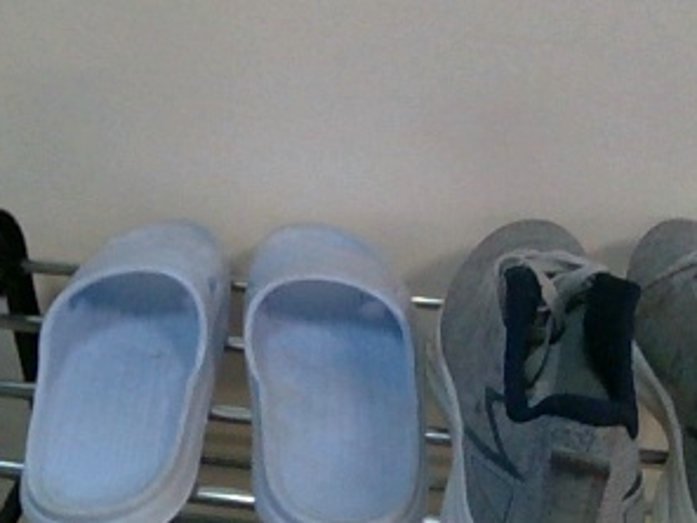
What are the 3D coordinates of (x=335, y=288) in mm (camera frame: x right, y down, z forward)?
(-8, 15, 528)

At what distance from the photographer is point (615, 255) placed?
57.9 centimetres

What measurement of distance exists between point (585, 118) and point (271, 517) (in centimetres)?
28.7

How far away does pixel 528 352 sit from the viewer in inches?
15.07

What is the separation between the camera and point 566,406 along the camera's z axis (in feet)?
1.183

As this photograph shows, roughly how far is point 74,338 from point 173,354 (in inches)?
2.05

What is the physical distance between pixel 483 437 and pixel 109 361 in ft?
0.667

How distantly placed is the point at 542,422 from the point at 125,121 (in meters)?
0.330

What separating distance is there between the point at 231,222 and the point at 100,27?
0.144 m

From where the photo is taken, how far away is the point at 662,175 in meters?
0.557

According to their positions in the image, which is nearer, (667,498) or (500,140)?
(667,498)

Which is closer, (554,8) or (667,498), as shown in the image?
(667,498)

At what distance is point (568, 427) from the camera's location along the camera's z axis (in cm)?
35.8

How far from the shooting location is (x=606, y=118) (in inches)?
21.38

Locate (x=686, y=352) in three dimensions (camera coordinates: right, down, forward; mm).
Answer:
(146, 39, 413)

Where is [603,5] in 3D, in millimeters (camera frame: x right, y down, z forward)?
(138, -138, 511)

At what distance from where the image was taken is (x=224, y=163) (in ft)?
1.897

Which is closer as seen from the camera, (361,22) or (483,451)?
(483,451)

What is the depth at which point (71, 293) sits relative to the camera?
1.580 feet

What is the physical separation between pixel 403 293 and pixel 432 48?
0.140 meters

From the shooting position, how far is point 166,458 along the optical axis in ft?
1.440
